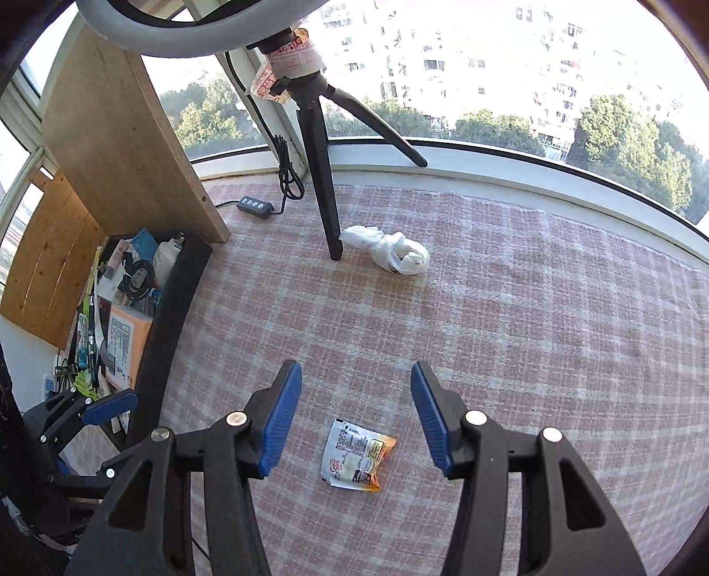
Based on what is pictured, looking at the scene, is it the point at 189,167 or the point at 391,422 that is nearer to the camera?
the point at 391,422

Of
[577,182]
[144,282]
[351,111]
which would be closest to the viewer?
[351,111]

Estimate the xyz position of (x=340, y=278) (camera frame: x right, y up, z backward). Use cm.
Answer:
(-1.6, 1.7, -28.7)

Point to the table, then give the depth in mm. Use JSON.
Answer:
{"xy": [509, 310], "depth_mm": 233}

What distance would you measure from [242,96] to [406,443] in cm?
38.3

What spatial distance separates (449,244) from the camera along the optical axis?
0.898 ft

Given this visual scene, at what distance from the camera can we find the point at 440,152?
11.75 inches

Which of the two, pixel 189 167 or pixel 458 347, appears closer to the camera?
pixel 458 347

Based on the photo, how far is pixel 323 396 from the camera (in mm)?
244

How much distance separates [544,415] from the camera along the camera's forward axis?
187mm

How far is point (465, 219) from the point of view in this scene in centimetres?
28.0

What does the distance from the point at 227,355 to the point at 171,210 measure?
0.736 feet

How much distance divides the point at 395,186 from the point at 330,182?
0.120 meters

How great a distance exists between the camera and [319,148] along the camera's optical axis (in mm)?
201

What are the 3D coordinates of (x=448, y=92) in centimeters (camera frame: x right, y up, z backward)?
(10.4, 22.4, -22.7)

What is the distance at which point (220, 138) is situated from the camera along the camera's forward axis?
38.2cm

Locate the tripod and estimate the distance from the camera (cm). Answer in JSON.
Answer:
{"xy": [325, 177], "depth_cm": 22.3}

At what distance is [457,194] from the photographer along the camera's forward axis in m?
0.294

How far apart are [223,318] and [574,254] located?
0.422 meters
